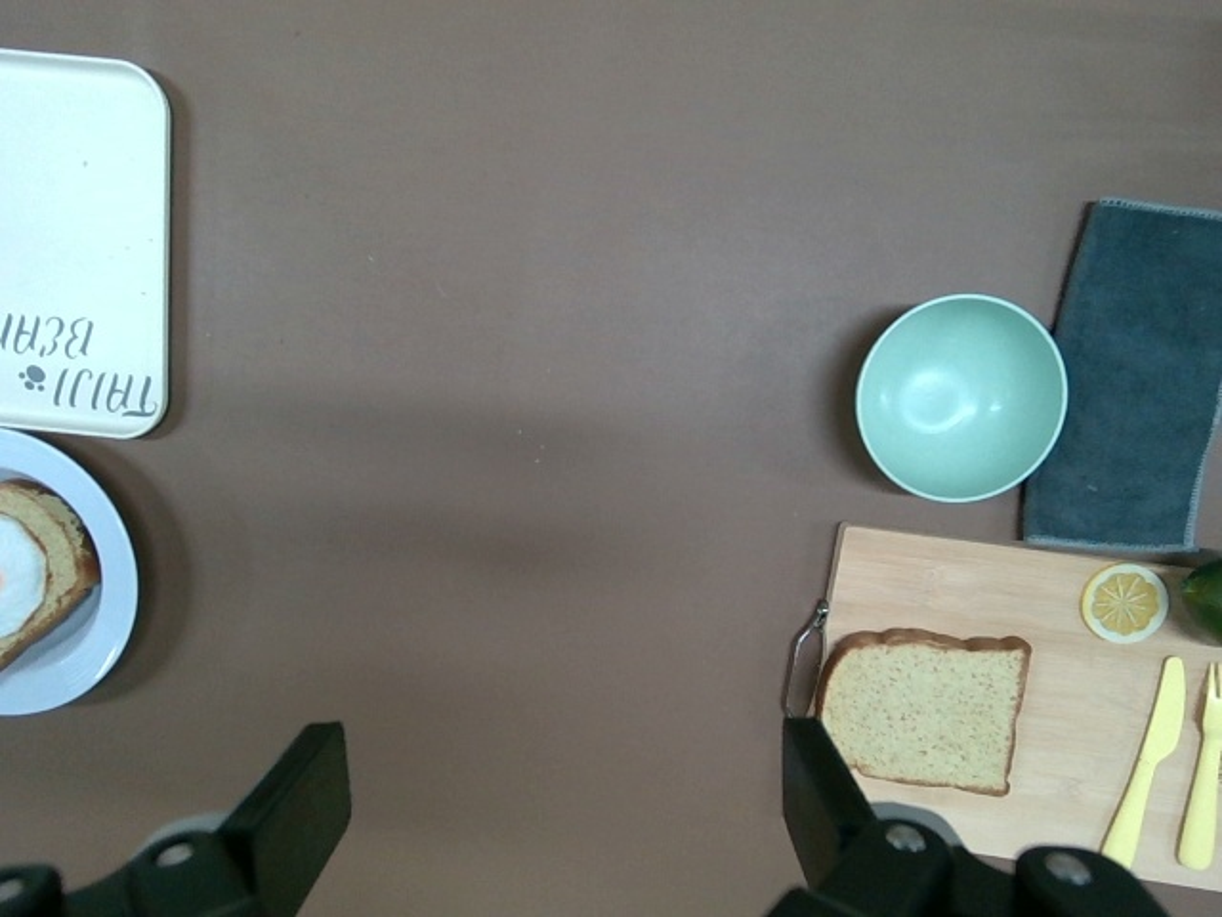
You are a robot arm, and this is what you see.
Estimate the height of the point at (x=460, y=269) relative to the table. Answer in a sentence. It's 0.0 cm up.
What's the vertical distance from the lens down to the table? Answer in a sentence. The camera is at 53.4 cm.
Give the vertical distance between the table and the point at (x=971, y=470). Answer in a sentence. Its height is 3.1 cm.
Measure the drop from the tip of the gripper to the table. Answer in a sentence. The tips are 38.0 cm up.
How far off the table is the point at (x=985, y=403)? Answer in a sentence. It's 1.5 cm up.
